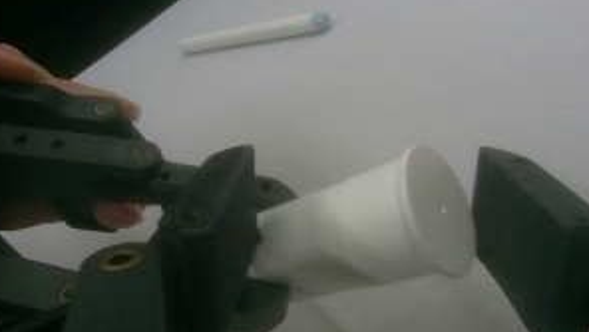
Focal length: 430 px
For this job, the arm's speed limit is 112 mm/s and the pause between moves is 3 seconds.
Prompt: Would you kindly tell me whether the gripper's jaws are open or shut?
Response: The gripper's jaws are open.

Prompt: Measured from the camera, is pixel (552, 253) farther than pixel (64, 279)? (Y/N)
Response: N

Prompt: What depth does the camera see pixel (492, 30) at?
Response: 202 millimeters.

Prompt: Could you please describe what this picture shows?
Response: A dark gripper is positioned around a white, cup-shaped object, with a hand at the left and a slim white stick with a bluish end lying on a pale surface behind.

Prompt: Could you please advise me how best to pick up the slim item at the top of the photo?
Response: Gently, around its middle.

Prompt: Measure the straight-line distance from the point at (428, 209) to pixel (297, 84).
Response: Roughly 181 millimeters.

Prompt: Report the depth value at the point at (428, 209).
Response: 83 millimeters or so.

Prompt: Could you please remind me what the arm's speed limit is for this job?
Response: 112 mm/s

